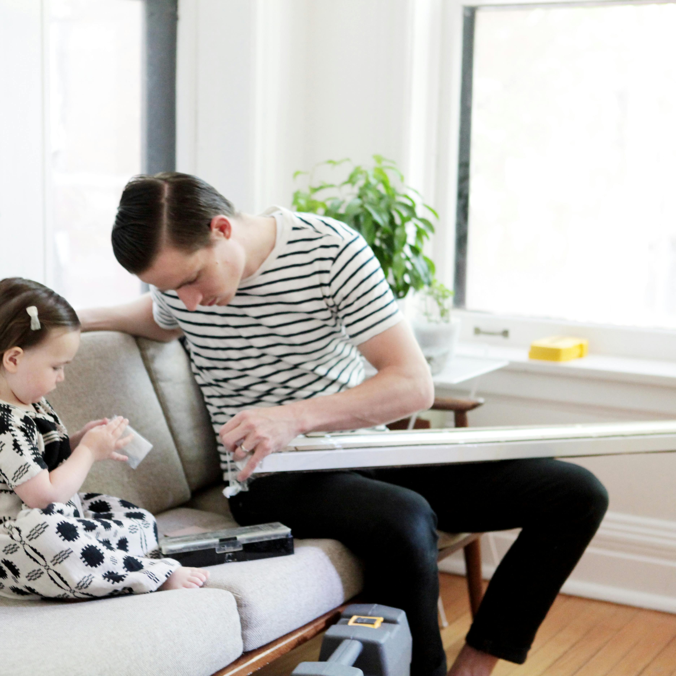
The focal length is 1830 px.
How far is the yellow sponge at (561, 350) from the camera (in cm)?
378.5
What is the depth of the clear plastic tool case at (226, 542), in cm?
293.3
